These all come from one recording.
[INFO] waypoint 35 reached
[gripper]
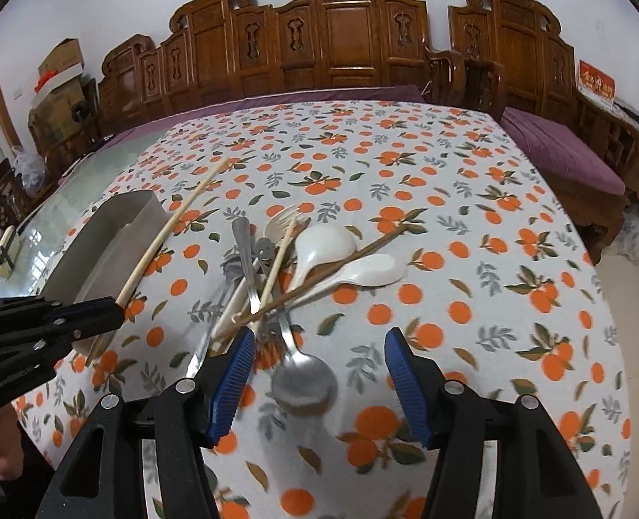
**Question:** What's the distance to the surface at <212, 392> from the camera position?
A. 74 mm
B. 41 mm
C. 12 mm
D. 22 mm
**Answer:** A. 74 mm

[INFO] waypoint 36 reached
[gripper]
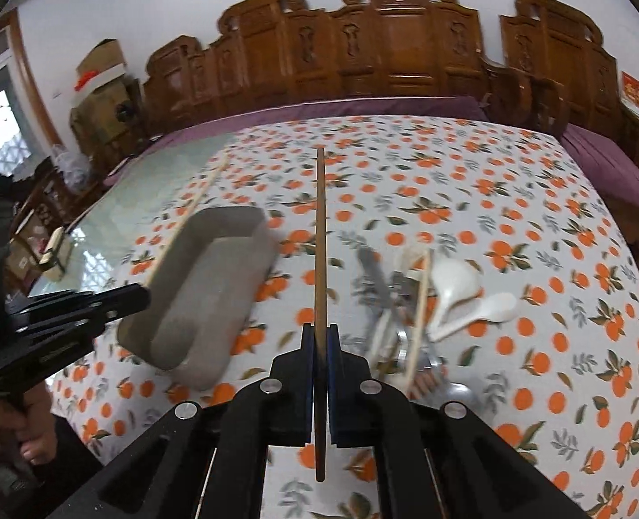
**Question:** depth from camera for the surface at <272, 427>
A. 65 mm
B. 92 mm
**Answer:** A. 65 mm

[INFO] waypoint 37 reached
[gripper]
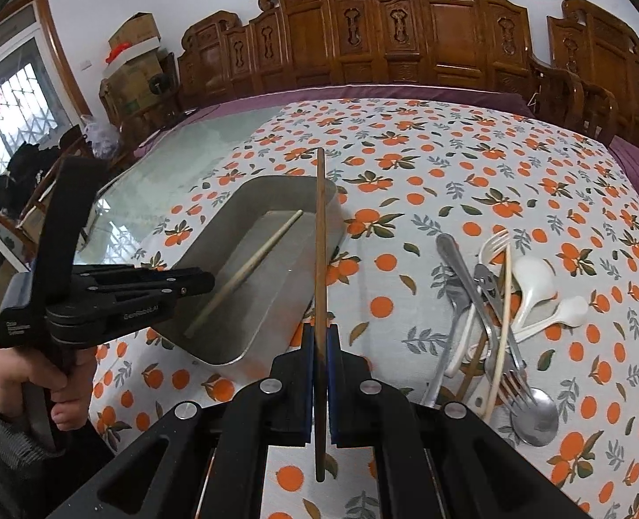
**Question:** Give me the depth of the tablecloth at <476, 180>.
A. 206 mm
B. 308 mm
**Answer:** B. 308 mm

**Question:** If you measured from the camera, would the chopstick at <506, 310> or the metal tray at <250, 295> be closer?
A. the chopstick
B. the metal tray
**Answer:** A. the chopstick

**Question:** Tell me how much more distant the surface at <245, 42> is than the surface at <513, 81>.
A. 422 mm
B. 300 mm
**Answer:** A. 422 mm

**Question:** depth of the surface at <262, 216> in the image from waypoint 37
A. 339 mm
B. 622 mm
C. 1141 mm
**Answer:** A. 339 mm

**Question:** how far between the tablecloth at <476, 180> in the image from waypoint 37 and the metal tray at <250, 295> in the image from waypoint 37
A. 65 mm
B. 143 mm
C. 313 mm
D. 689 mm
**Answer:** C. 313 mm

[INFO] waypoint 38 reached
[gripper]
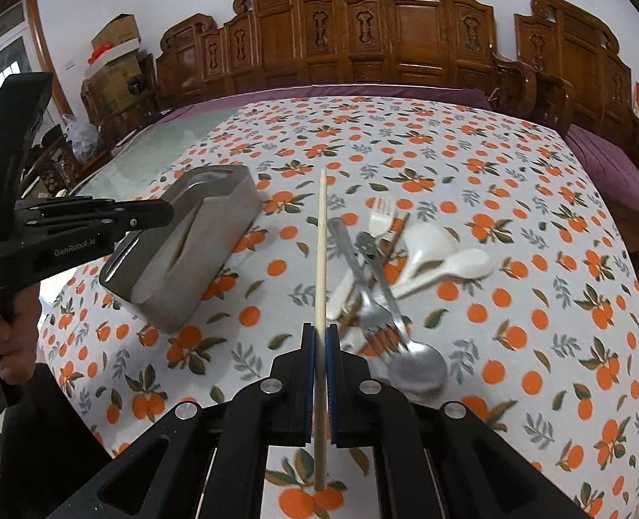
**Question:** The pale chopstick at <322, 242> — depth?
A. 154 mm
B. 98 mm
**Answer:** A. 154 mm

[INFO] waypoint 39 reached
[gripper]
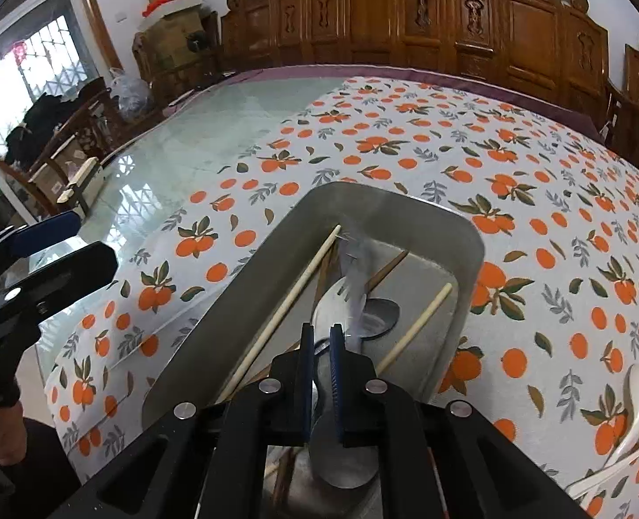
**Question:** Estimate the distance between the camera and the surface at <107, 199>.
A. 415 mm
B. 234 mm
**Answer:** A. 415 mm

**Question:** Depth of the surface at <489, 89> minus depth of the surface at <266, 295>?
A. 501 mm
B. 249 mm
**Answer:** A. 501 mm

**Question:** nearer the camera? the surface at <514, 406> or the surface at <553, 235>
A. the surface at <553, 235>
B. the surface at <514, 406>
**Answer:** B. the surface at <514, 406>

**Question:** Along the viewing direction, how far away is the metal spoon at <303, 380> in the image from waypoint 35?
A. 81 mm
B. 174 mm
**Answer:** B. 174 mm

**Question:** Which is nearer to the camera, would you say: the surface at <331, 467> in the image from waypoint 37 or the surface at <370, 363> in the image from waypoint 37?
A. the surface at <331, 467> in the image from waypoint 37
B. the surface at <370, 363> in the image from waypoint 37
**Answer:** A. the surface at <331, 467> in the image from waypoint 37

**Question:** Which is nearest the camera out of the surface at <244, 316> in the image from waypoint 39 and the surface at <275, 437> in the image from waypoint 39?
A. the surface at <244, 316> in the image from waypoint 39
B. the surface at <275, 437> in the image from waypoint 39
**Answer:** B. the surface at <275, 437> in the image from waypoint 39

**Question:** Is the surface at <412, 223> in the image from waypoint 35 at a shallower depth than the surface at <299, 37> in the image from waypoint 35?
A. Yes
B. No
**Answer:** A. Yes

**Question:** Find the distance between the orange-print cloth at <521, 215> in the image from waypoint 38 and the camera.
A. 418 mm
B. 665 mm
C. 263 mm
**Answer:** C. 263 mm

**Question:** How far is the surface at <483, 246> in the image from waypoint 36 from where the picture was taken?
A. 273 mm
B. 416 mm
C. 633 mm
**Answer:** A. 273 mm

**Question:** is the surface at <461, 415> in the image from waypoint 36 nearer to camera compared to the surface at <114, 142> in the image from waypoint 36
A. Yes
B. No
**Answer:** A. Yes

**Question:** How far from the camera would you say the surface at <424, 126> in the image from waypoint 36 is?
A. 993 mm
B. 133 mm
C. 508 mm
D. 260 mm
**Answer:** C. 508 mm

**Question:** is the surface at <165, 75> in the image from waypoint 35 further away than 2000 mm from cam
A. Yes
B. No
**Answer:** B. No

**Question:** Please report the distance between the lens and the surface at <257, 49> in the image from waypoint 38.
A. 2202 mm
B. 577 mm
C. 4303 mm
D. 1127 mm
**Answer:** D. 1127 mm

